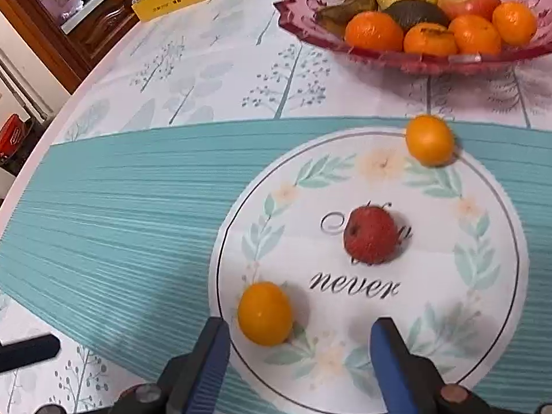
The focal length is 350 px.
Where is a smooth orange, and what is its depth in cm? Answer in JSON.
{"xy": [265, 313], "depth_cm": 18.3}
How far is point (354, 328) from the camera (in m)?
0.192
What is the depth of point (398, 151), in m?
0.241
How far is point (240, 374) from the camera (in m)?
0.197
